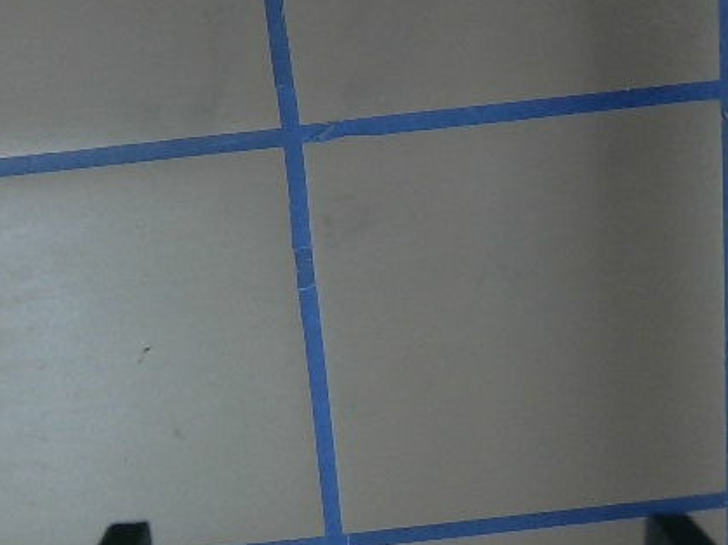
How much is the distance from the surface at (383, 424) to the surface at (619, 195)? 0.186 metres
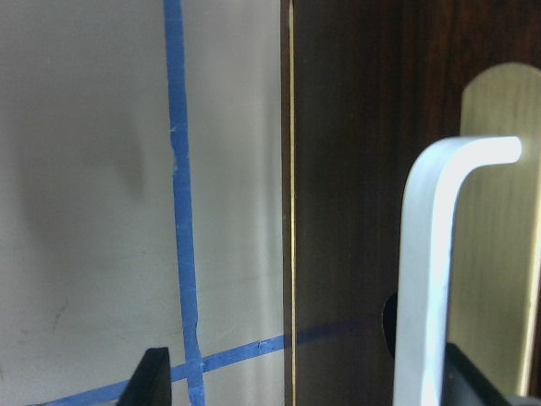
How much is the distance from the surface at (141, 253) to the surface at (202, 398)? 0.114 metres
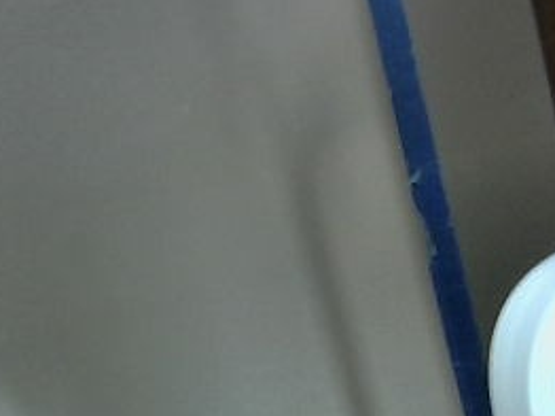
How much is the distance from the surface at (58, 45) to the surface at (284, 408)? 0.119 metres
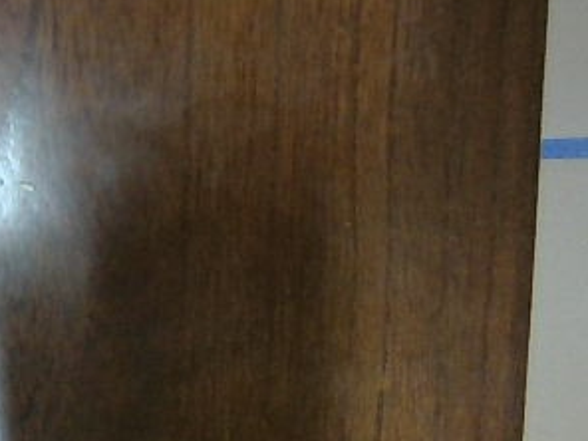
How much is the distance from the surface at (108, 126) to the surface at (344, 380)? 0.089 metres
